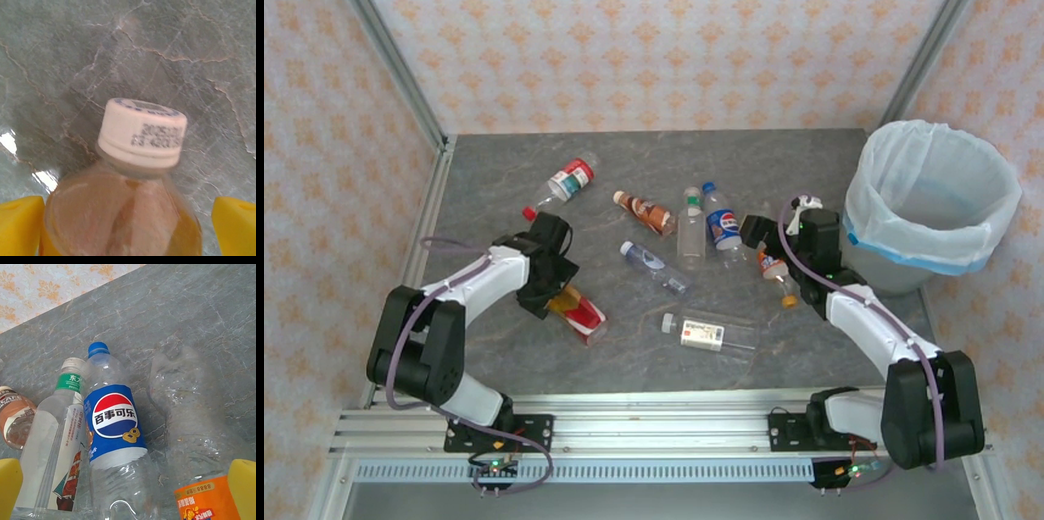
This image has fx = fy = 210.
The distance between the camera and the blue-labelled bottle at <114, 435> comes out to 20 centimeters.
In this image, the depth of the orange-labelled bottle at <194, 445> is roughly 18 centimeters.
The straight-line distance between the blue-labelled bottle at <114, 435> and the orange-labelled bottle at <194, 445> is 7 centimeters.
